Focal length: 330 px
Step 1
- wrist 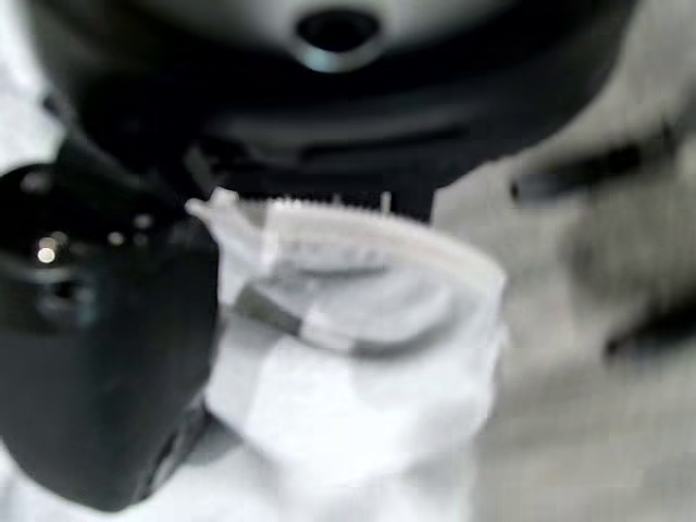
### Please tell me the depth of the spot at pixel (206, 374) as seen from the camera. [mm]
85 mm.

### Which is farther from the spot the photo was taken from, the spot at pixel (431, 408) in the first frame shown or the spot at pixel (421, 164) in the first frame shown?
The spot at pixel (431, 408) in the first frame shown.

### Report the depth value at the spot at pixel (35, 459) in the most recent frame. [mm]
68 mm.

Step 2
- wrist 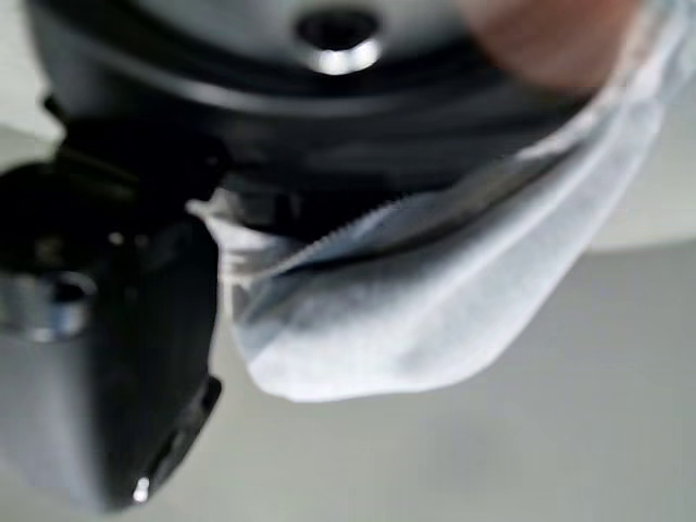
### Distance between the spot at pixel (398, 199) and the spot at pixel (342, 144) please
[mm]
19 mm.

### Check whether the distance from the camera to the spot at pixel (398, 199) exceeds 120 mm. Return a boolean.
False

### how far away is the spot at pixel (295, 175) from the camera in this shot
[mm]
76 mm.

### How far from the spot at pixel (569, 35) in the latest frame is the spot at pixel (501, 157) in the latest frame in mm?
29 mm.

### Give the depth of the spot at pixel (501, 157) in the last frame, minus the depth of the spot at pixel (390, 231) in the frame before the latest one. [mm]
-22 mm.

